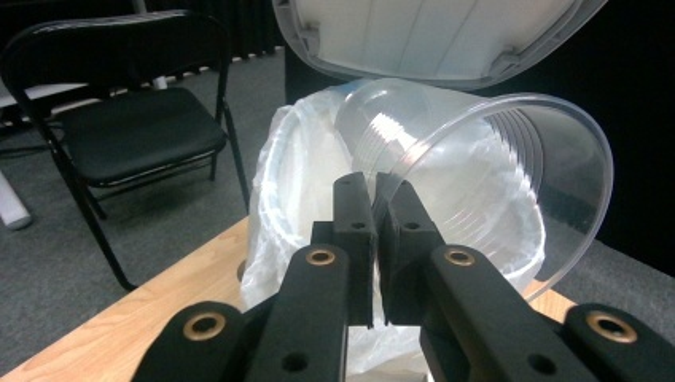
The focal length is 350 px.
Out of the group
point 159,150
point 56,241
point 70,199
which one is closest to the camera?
point 159,150

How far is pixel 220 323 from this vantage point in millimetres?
57

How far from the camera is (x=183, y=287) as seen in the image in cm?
42.5

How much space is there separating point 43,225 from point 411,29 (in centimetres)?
148.7

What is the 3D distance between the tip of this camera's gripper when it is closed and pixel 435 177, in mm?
85

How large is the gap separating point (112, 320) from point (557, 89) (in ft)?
3.937

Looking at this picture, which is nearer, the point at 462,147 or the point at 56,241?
the point at 462,147

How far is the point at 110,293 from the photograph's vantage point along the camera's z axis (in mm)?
1048

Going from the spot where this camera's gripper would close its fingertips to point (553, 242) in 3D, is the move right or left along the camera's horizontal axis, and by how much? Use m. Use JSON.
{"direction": "right", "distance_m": 0.098}

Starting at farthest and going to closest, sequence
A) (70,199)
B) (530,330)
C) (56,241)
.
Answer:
(70,199), (56,241), (530,330)

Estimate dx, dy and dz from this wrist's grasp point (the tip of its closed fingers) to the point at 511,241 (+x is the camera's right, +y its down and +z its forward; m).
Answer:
(0.077, 0.017, 0.058)

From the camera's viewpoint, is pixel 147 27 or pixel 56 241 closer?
pixel 147 27

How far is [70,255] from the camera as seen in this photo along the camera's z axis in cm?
114.0

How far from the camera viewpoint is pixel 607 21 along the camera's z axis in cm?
87.1

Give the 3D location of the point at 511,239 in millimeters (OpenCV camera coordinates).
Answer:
(87, 24, 172)

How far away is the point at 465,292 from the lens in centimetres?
6.2

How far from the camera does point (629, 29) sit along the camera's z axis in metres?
0.854

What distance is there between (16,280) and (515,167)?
4.689 feet

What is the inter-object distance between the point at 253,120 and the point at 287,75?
43.8 centimetres

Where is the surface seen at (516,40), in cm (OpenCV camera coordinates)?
(12.9, -10.9, 24.8)

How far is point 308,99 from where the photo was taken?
30.1 centimetres

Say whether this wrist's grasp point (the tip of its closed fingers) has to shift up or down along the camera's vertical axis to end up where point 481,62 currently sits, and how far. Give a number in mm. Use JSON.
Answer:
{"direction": "up", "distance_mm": 112}

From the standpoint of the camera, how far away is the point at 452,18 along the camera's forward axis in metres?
0.238

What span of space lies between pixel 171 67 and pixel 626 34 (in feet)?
3.610

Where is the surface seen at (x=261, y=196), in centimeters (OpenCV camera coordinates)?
(-4.5, 0.3, 20.7)

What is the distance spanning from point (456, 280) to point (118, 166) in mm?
955

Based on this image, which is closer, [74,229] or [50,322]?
[50,322]
